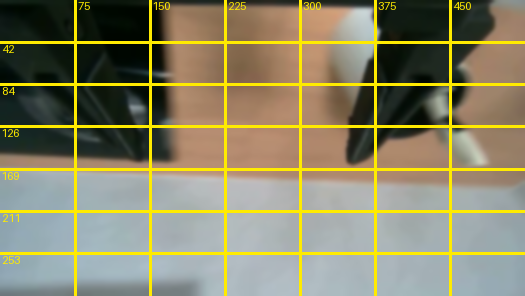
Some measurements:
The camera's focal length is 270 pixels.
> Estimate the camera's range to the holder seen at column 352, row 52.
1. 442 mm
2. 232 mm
1
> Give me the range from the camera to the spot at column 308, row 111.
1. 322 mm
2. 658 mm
2
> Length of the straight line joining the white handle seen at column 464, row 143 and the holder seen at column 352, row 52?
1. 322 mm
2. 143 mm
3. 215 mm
3
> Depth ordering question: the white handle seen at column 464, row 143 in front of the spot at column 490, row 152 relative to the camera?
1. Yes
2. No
1
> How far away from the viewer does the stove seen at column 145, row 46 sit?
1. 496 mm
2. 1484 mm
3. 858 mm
1
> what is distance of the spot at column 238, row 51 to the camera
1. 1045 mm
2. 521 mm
2
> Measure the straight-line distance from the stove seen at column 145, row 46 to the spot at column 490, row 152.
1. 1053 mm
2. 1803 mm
1
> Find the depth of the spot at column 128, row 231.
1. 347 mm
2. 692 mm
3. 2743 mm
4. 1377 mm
2
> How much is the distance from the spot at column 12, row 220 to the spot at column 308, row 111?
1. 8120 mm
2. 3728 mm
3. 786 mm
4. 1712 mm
3
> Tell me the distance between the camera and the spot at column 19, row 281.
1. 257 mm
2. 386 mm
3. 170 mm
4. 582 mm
4
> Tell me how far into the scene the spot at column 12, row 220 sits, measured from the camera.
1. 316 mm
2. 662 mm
2
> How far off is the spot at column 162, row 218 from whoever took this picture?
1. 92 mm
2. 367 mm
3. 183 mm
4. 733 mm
4
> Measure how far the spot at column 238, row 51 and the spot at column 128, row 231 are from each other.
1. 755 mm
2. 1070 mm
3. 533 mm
3
